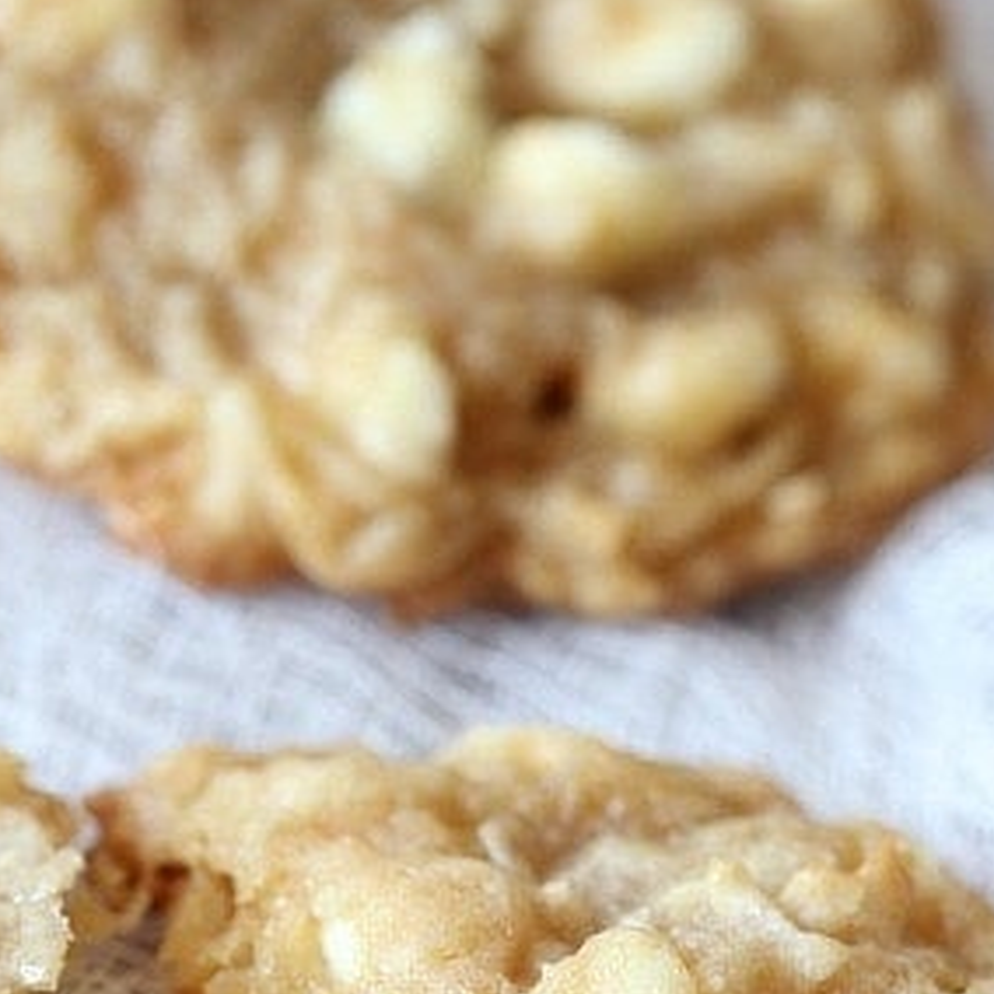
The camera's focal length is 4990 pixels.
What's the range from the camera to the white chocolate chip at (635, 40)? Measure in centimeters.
29.1 centimetres

